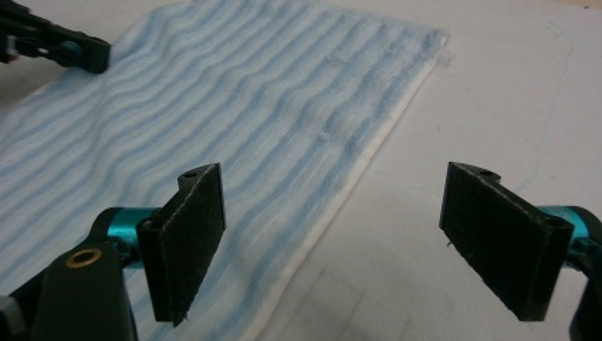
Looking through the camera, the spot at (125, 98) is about 22.9 cm away.
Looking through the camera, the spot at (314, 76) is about 21.0 cm away.
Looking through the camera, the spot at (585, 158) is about 15.2 cm away.
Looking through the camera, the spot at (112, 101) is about 22.9 cm away.
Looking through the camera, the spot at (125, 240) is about 7.0 cm away.
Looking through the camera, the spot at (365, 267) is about 13.5 cm away.
